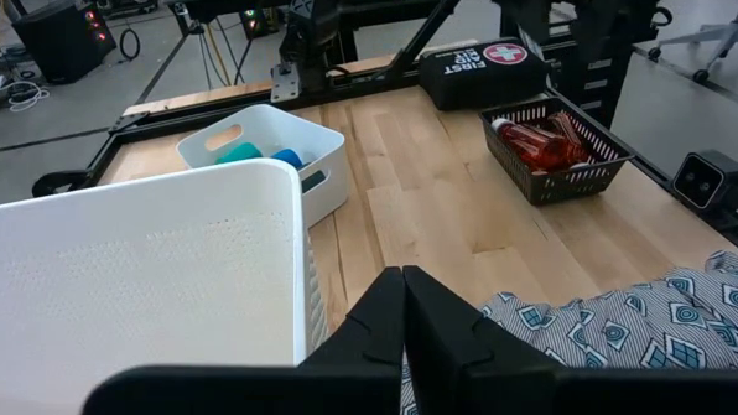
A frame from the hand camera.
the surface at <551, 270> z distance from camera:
37.8 centimetres
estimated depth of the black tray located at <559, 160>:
42.7 centimetres
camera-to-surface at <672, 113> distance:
226.0 centimetres
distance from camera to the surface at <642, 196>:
43.7 centimetres
